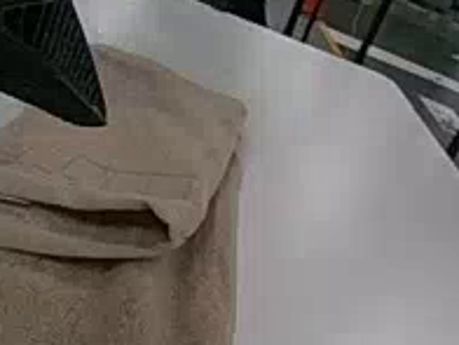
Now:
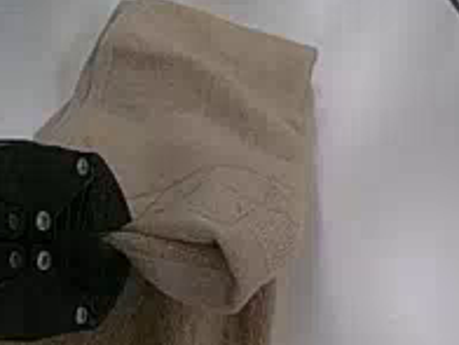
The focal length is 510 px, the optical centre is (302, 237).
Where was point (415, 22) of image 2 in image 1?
[380, 129]
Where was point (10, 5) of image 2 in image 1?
out of view
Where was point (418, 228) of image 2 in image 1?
out of view
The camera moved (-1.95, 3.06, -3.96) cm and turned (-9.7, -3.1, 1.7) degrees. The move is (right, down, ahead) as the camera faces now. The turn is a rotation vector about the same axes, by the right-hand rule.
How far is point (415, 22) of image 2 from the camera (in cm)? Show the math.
Match in image 1: (380, 129)
Lens distortion: small
Without the rotation = (380, 129) rotated by (9.7, 3.1, -1.7) degrees = (409, 30)
Disparity in y = 30 - 22 = 8 px, too small to triangulate
Depth by eye: about 75.0 cm
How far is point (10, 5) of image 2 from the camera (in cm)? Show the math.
Match in image 1: out of view, so can't triangulate
Depth by eye: about 40.9 cm
